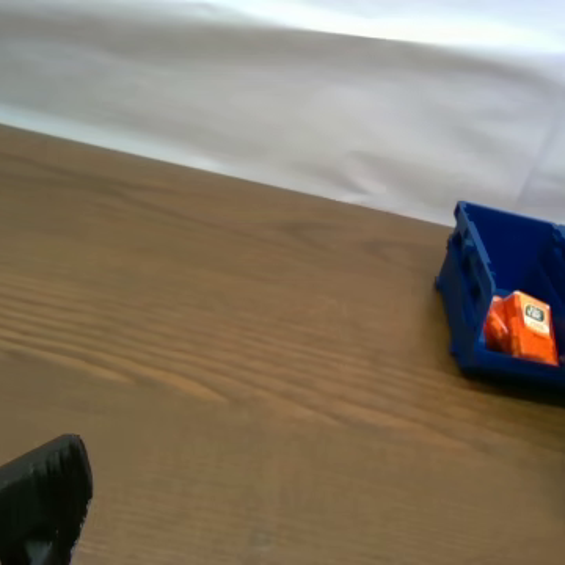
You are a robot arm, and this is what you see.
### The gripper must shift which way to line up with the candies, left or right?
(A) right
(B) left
A

